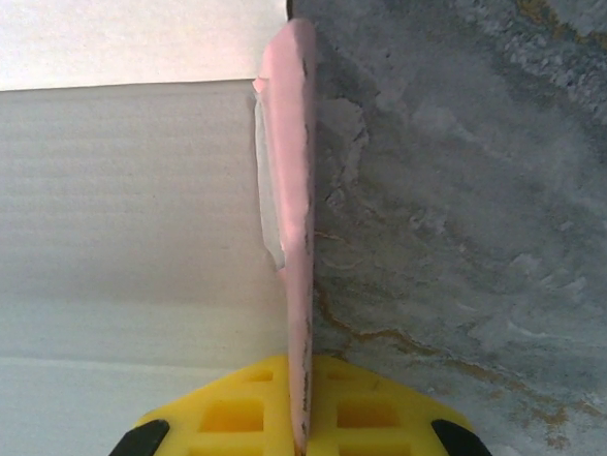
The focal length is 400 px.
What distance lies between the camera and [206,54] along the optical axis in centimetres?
8.5

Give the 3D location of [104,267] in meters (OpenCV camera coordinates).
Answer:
(-0.050, 0.010, 0.100)

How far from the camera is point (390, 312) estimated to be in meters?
0.094

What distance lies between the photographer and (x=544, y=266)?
86 millimetres

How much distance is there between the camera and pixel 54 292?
0.340ft

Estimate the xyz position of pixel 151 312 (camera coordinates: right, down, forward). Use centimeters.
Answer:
(-3.9, 2.2, 10.2)

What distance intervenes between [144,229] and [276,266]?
0.033 metres

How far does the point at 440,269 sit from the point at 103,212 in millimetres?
79

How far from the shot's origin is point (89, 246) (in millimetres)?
99

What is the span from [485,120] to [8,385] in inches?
5.69

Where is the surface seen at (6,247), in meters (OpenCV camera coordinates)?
(-0.077, 0.005, 0.102)

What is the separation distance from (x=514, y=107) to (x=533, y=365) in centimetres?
5.8

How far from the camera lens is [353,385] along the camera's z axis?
0.247ft

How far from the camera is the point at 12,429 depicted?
0.399 feet

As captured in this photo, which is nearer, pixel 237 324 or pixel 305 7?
pixel 305 7

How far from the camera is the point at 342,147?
8.5 cm

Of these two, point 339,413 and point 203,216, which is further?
point 203,216

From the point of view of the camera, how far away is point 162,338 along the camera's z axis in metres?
0.105

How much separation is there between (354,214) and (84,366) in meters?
0.086

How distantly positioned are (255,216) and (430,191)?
3.9 cm
